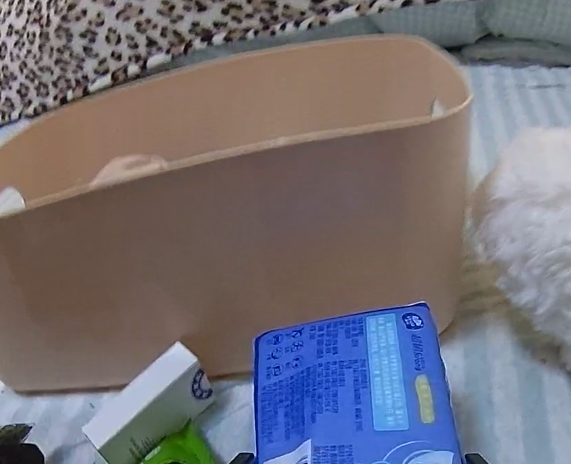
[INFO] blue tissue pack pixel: (364, 435)
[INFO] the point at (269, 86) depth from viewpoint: 36 cm.
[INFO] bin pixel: (198, 269)
